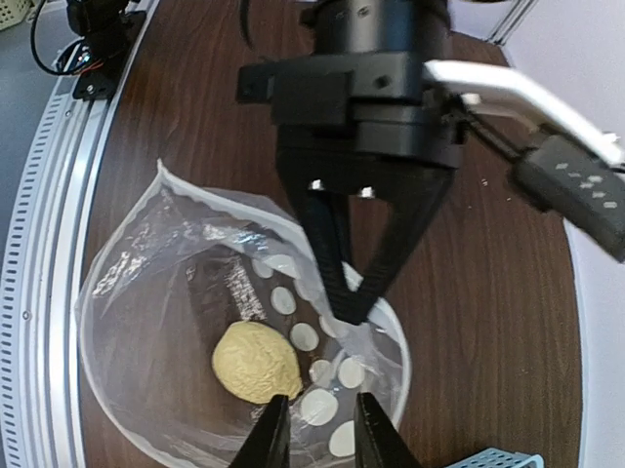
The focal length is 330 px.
What's the depth to point <333, 49>?
1) 6 cm
2) 11 cm
2)
What's the depth to the pale yellow fruit @ <256, 363>?
1) 16 cm
2) 26 cm
2)
What's the depth to point <262, 73>?
1) 19 cm
2) 10 cm
2)
What's the depth to point <303, 205>?
1) 2 cm
2) 4 cm
3) 14 cm
4) 7 cm
3)
What's the depth to point <273, 202>?
1) 38 cm
2) 9 cm
3) 19 cm
1)
What's the depth to point <98, 117>?
1) 37 cm
2) 22 cm
1)
How far does point <269, 136> lie from the point of view of this shot?
1) 60 cm
2) 40 cm
3) 91 cm
2)
